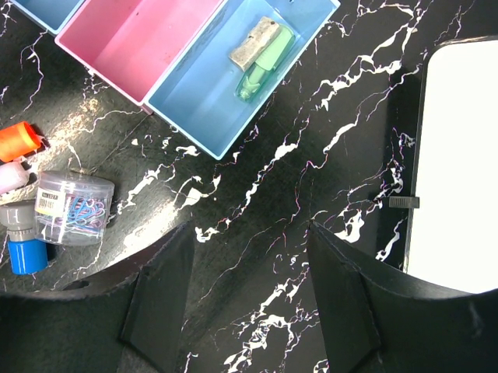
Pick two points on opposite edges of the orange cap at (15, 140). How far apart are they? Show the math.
True span: about 2.6 cm
Edge pixels: (9, 127), (22, 154)
Apparent span = sqrt((22 - 9)^2 + (154 - 127)^2) = 30 px
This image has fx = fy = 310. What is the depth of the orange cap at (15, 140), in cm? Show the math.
Depth = focal length * true span / apparent span = 310 * 2.6 / 30 = 26.9 cm
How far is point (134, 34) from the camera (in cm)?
28.9
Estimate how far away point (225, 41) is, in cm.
30.6
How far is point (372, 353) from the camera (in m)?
0.069
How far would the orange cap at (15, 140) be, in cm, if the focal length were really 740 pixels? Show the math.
Depth = focal length * true span / apparent span = 740 * 2.6 / 30 = 64.1 cm
